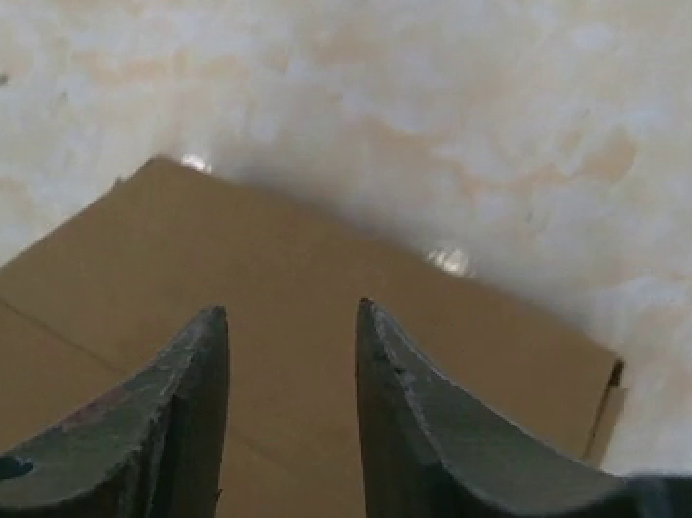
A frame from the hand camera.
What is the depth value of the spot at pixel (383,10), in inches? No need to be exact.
12 inches
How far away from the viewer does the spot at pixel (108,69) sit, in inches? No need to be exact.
13 inches
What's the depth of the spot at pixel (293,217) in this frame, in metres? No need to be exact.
0.27 metres
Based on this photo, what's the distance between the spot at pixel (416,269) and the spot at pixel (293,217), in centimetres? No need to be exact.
5 centimetres
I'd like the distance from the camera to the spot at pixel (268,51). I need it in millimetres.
314 millimetres
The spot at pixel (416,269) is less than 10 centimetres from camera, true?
Nope
